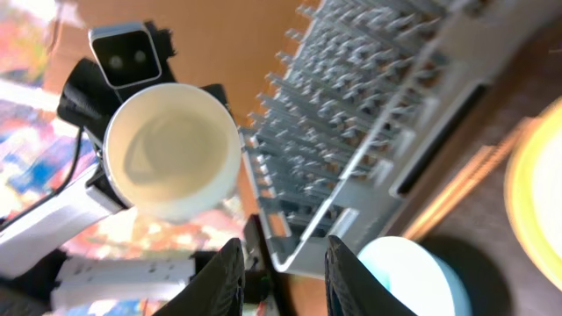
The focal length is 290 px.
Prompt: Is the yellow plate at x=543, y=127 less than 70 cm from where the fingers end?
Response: Yes.

